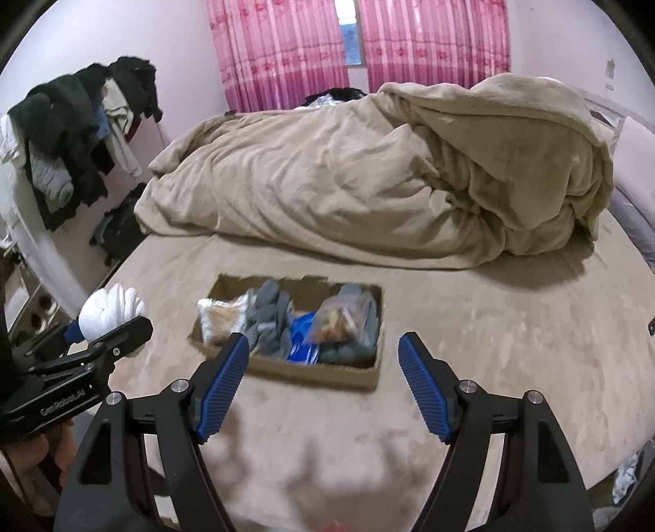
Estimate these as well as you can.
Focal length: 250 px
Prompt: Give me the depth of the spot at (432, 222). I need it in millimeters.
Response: Around 384 millimeters

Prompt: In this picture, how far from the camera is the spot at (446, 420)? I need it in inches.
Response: Around 2.5 inches

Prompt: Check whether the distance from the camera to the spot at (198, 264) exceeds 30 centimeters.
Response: Yes

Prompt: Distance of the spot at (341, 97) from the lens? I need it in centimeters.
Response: Around 93.3 centimeters

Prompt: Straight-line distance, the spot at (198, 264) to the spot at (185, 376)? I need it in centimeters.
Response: Around 27.0 centimeters

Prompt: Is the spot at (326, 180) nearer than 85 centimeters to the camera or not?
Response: Yes

